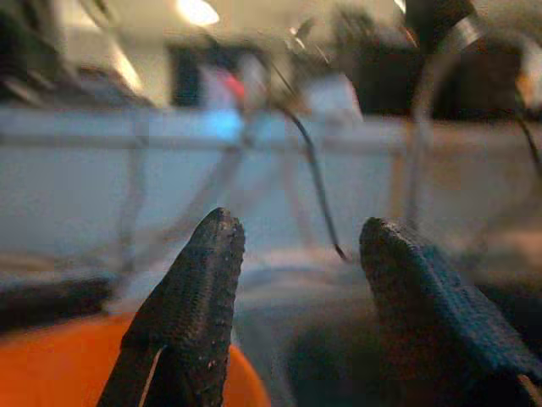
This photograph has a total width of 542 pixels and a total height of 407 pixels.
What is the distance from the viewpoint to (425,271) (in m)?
0.07

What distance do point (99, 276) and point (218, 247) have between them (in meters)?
0.42

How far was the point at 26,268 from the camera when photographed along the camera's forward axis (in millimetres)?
408

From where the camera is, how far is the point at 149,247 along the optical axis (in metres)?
0.46

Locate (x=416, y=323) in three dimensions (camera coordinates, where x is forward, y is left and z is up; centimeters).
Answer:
(7.0, -2.9, -2.4)

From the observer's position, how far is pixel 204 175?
462mm

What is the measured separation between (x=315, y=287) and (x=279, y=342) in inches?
4.38

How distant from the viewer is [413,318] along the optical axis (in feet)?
0.23

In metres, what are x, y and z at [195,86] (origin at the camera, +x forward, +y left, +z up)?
(0.480, 0.111, 0.168)

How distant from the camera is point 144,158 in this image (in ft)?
1.42

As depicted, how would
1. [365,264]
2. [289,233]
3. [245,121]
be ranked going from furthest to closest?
[289,233] > [245,121] > [365,264]

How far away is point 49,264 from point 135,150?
0.17 meters

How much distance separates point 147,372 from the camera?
5.7 cm

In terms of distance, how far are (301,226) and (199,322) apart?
459 millimetres

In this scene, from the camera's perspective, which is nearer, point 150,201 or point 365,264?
point 365,264

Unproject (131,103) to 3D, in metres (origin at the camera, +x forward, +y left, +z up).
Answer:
(0.406, 0.170, 0.122)

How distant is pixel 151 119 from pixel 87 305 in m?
0.23

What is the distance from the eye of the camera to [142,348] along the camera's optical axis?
2.37 inches

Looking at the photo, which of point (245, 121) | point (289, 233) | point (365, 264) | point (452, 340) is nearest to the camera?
point (452, 340)

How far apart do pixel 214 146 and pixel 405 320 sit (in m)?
0.41

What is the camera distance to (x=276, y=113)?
0.44 metres

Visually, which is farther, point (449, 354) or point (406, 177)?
point (406, 177)
